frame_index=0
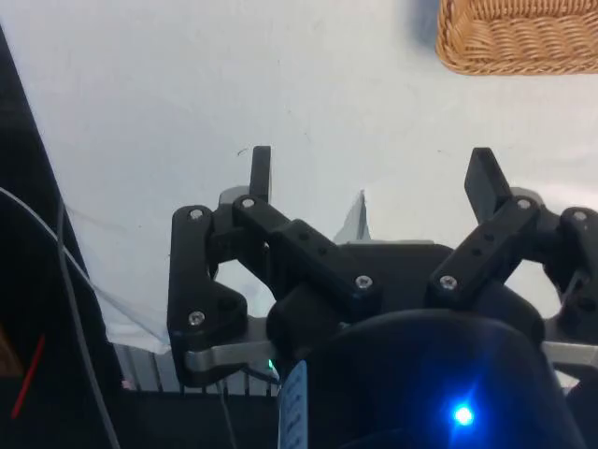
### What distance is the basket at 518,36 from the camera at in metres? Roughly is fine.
Roughly 0.52 m.

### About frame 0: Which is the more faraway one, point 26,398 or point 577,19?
It's point 26,398.

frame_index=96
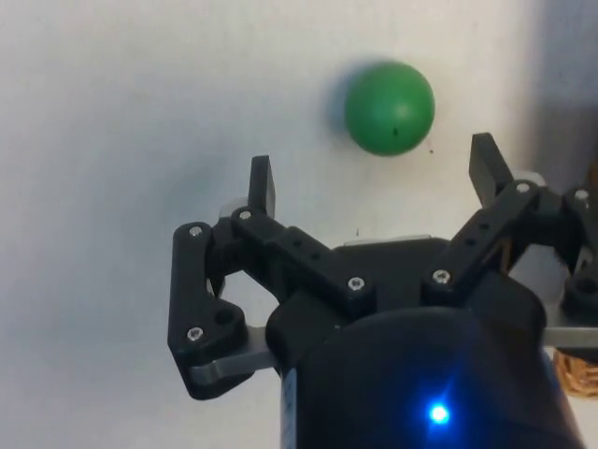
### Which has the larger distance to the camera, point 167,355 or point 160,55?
Point 167,355, I'd say.

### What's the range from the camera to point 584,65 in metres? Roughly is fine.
0.29 m from the camera.

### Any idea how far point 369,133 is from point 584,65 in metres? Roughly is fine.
Around 0.12 m, point to point.

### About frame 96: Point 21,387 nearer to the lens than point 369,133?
No

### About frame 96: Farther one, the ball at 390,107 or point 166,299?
Point 166,299, it's more distant.

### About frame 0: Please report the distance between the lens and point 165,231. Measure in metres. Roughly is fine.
That's 0.76 m.

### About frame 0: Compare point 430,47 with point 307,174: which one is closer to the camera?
Point 430,47, it seems.

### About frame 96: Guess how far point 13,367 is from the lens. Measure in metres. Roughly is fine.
Depth: 0.41 m.

